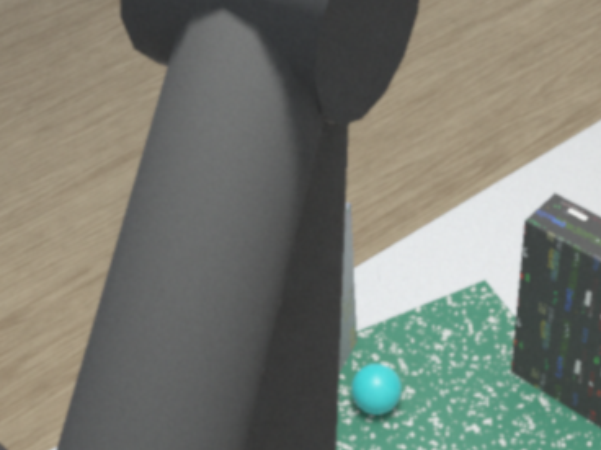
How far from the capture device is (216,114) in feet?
0.985

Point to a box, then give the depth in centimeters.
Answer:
(588,312), 82.4 centimeters

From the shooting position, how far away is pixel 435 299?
3.256ft

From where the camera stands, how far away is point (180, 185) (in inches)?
11.62

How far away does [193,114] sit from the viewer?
30.1 centimetres

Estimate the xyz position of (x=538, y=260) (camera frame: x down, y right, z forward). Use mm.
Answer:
(24, 164, 831)

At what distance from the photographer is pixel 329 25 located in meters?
0.302

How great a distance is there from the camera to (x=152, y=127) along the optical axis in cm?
31.3

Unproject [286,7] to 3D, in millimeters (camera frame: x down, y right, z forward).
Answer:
(-55, -3, 302)

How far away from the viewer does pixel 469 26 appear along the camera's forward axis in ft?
9.040

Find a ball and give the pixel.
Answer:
[376,388]

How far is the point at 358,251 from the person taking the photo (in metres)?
2.266
